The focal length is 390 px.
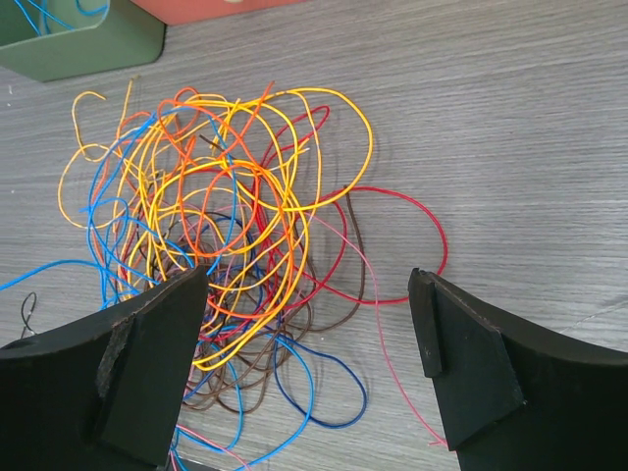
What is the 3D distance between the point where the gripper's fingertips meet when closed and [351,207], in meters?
0.124

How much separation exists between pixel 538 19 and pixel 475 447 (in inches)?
9.81

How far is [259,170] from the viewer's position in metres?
0.261

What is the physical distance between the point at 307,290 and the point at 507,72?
0.191 meters

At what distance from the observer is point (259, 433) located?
0.899 feet

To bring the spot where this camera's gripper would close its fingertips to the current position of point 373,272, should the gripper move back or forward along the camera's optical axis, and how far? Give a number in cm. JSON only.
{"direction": "forward", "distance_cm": 10.5}

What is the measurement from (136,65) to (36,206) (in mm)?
179

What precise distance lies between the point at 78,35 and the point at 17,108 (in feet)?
0.586

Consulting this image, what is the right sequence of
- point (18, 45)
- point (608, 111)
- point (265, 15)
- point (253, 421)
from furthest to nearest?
point (18, 45) > point (265, 15) > point (253, 421) > point (608, 111)

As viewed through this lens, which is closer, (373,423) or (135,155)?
(373,423)

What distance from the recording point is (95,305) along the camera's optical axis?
0.346 metres

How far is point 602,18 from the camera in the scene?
8.64 inches

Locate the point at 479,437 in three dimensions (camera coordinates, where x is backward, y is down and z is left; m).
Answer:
(-0.093, 0.049, -0.040)

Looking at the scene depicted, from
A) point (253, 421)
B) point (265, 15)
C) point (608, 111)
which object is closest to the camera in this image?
point (608, 111)

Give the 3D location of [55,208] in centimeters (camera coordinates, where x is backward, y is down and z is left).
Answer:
(-37.9, -2.7, 26.0)

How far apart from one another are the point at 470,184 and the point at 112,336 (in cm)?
21.6

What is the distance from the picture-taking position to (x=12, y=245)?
39.8cm

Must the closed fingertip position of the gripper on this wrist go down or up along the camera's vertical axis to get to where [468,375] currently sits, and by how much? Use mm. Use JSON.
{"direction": "down", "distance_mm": 19}

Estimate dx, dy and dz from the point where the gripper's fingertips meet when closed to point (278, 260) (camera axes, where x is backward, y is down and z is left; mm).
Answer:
(-129, 0, 24)

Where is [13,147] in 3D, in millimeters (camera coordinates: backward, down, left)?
(-414, -95, 329)

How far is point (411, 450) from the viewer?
235mm

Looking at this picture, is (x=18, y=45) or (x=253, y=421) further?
(x=18, y=45)

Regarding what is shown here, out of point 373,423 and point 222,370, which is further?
point 222,370

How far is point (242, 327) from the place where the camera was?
27.3 centimetres

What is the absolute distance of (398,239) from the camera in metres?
0.251

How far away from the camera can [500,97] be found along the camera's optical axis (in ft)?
0.773

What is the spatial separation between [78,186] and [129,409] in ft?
1.140
